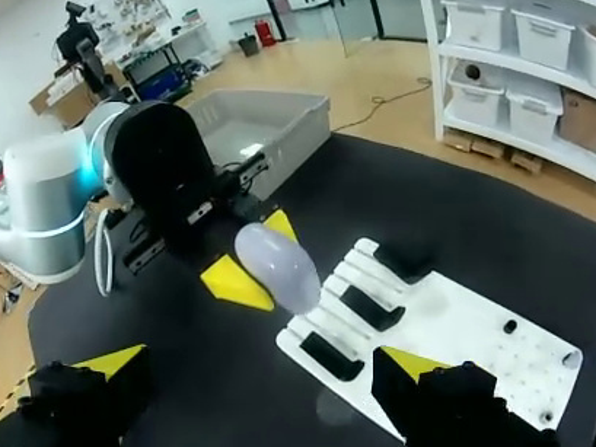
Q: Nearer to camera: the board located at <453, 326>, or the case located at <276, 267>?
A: the case
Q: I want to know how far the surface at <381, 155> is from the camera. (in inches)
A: about 18.2 in
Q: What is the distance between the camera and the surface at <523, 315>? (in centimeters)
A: about 24.2 cm
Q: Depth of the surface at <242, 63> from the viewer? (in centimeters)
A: about 369.4 cm
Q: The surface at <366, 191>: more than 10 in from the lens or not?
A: yes
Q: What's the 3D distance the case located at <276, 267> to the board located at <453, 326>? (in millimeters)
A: about 209 mm
